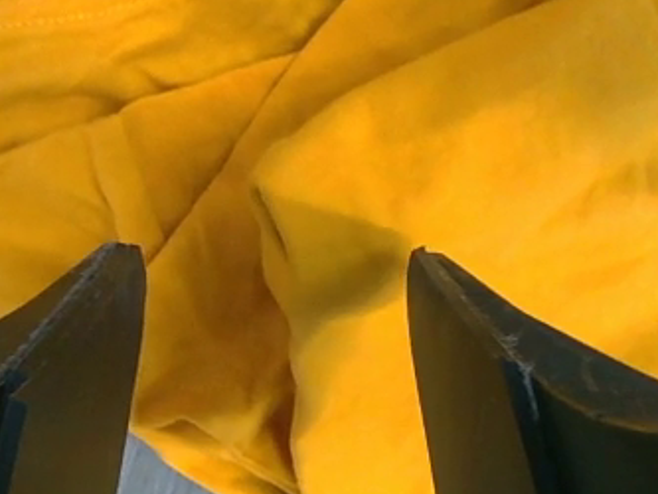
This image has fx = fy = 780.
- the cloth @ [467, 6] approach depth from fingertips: 7.9cm.
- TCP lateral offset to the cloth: Right by 5.0cm.
